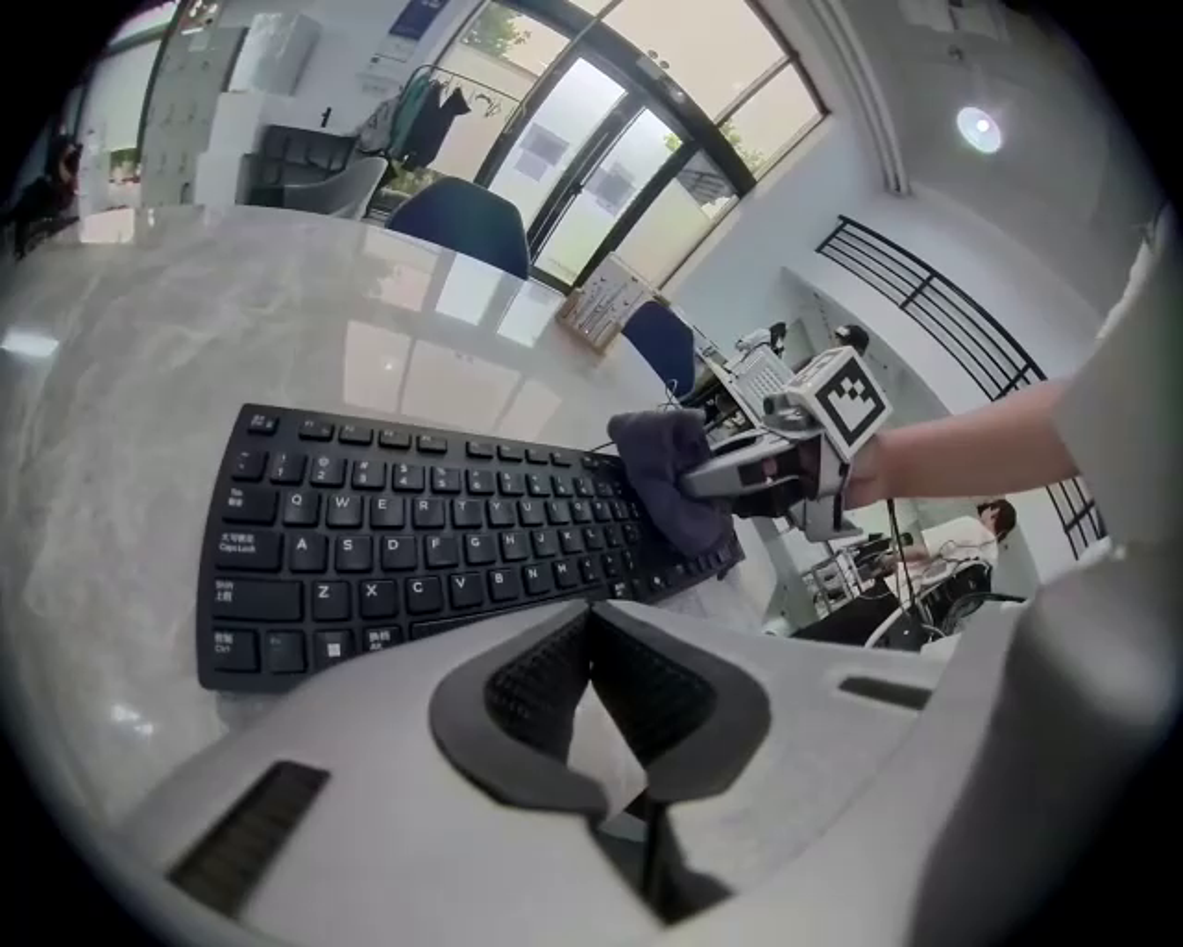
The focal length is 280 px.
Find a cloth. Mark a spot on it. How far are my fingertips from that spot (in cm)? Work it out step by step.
Where the fingertips would meet: at (606, 594), depth ~ 11.0 cm
Cloth: at (664, 470), depth ~ 23.6 cm
Ahead = object depth - fingertip depth = 23.6 - 11.0 = 12.6 cm
Right of the fingertips ~ 5.9 cm
Down from the fingertips ~ -4.9 cm
Total distance = sqrt(ahead**2 + right**2 + down**2) = sqrt(12.6**2 + 5.9**2 + (-4.9)**2) = 14.8 cm
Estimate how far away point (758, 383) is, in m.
1.242
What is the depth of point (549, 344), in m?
0.363
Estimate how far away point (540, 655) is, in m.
0.074
